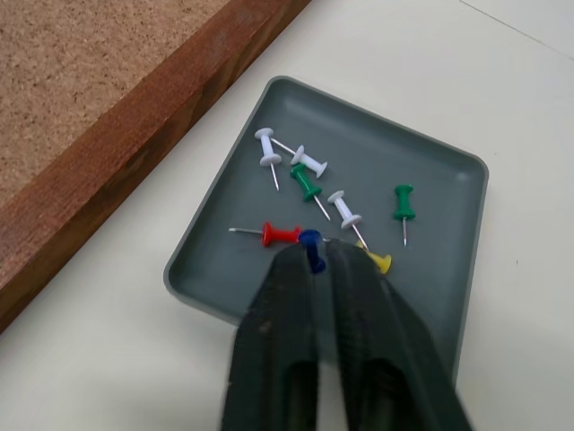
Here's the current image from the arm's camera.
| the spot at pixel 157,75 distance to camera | 123 mm |
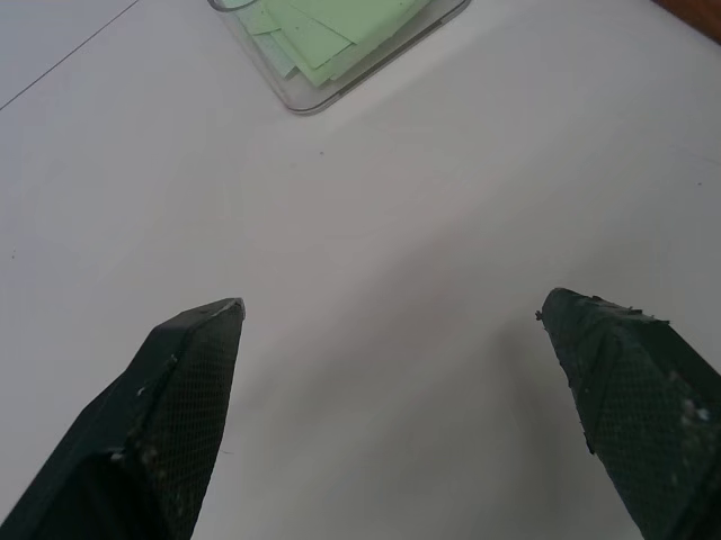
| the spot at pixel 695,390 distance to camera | 60 mm |
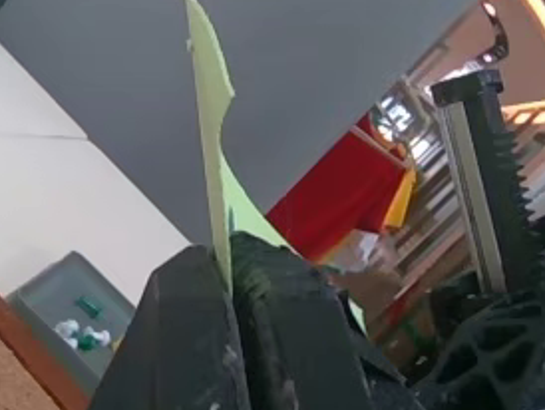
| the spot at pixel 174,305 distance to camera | 72 mm |
